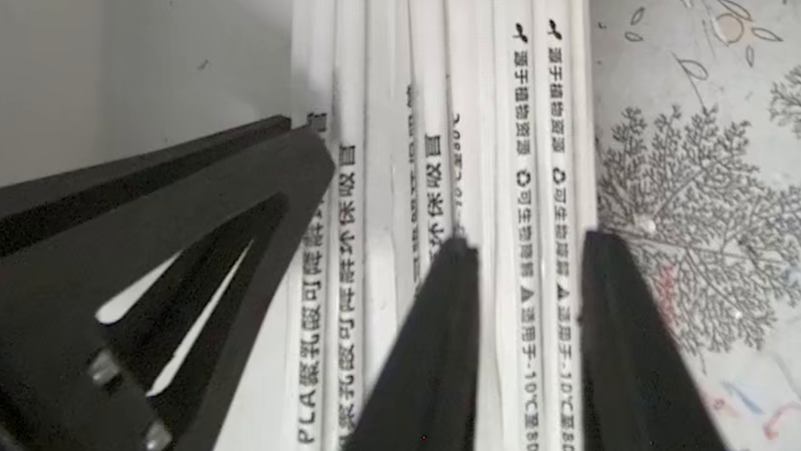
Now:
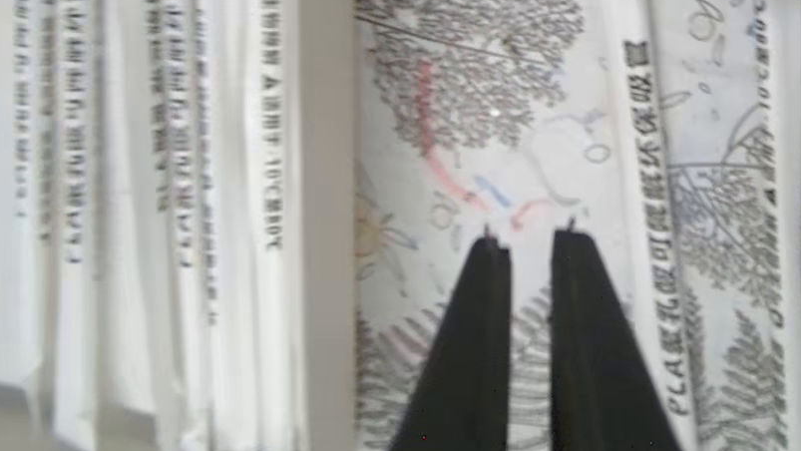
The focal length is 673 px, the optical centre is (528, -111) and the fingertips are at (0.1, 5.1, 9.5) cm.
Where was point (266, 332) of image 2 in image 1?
out of view
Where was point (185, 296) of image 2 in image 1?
out of view
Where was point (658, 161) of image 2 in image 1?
out of view
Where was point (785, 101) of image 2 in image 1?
out of view
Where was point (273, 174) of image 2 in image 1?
[531, 387]
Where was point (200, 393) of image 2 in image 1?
out of view
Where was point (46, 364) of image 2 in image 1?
out of view
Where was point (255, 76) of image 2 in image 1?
[514, 288]
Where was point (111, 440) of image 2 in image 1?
out of view
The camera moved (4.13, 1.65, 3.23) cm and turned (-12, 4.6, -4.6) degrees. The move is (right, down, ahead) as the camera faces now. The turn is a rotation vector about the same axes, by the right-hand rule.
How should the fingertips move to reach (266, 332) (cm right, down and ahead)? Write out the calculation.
In image 1: out of view, so can't triangulate
Depth ~ 17.6 cm
Right of the camera ~ -6.9 cm
Down from the camera ~ 10.8 cm
Offset = (right, down, depth) - fingertips = (-6.9, 10.8, 17.6) - (0.1, 5.1, 9.5) = (-7.0, 5.7, 8.1) cm
Between the fingers? no
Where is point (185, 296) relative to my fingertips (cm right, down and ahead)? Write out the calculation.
In image 1: out of view, so can't triangulate
Depth ~ 17.8 cm
Right of the camera ~ -9.1 cm
Down from the camera ~ 10.1 cm
Offset = (right, down, depth) - fingertips = (-9.1, 10.1, 17.8) - (0.1, 5.1, 9.5) = (-9.2, 5.0, 8.3) cm
Between the fingers? no
